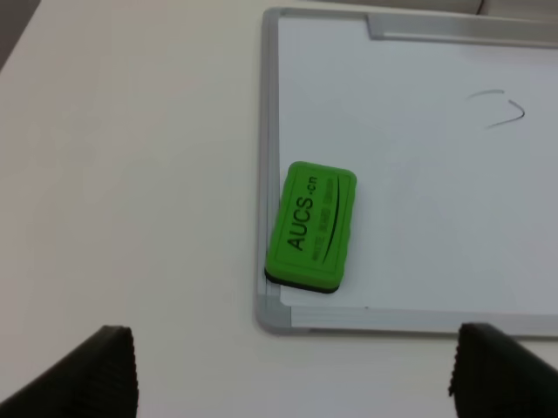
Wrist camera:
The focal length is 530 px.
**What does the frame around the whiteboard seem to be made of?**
Grey metal or plastic

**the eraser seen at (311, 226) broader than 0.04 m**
Yes.

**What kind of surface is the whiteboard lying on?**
A plain, pale tabletop

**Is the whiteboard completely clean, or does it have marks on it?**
It has a few dark marks

